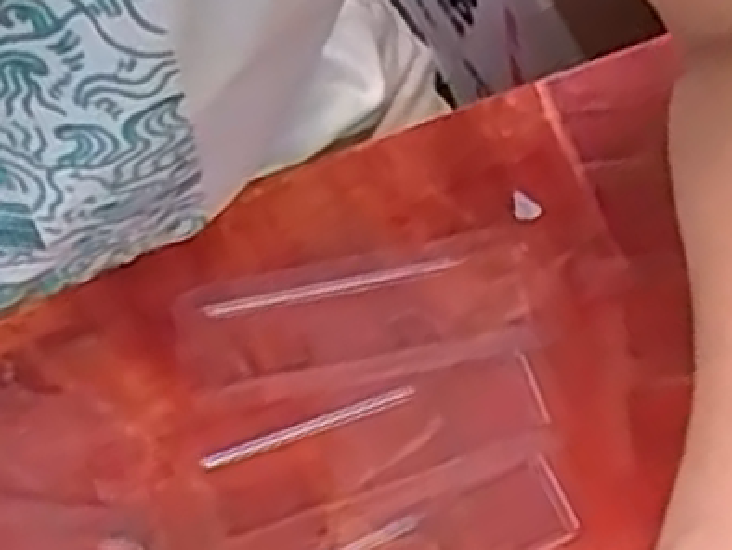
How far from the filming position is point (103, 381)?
0.445 metres

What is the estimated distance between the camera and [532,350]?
448mm

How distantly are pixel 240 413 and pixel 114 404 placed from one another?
4.7 cm

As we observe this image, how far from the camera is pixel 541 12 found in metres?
0.912

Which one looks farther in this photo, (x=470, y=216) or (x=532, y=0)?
(x=532, y=0)

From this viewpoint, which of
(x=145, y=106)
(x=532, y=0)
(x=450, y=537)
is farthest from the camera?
(x=532, y=0)

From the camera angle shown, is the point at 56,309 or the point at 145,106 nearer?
the point at 145,106

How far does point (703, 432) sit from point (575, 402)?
0.297ft

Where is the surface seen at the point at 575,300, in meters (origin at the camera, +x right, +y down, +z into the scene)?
(0.078, 0.009, 0.457)

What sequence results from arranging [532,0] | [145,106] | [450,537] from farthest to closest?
[532,0] → [450,537] → [145,106]

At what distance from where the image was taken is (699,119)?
0.380 metres

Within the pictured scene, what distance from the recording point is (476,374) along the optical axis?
17.47 inches

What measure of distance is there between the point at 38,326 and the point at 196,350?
0.200 feet

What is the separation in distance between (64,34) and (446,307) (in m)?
0.205

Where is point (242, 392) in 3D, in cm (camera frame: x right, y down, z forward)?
(-4.5, 4.3, 43.9)

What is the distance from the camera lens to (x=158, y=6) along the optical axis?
283 millimetres

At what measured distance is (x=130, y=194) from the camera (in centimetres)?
35.3

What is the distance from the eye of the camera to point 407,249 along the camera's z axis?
0.463 meters

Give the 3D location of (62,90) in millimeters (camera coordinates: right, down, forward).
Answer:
(-75, -46, 303)

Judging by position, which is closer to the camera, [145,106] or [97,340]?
[145,106]

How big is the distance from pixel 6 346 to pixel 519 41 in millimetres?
613

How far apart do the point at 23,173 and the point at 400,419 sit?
17.1cm

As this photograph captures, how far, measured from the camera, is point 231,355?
1.454 feet
